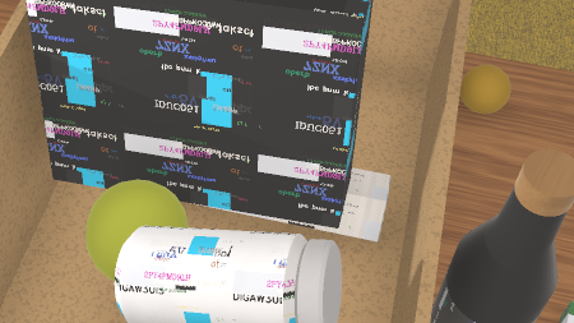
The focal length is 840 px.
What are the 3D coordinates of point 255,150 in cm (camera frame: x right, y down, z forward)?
(-2.1, -0.8, 55.9)

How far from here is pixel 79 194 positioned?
67.6 cm

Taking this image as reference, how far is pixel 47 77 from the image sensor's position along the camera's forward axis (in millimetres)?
558

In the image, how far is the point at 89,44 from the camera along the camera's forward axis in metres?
0.536

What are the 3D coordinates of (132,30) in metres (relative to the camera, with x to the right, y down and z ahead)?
(-0.097, -0.082, 0.524)

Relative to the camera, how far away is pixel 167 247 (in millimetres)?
458

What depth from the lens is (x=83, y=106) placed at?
1.858 ft

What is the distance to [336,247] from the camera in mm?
461

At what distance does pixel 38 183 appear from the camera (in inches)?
25.27

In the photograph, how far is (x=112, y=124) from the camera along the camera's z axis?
0.570 m

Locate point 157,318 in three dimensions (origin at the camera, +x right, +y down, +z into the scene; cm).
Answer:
(-7.2, 8.7, 45.7)

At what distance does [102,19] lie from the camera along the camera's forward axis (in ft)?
1.718
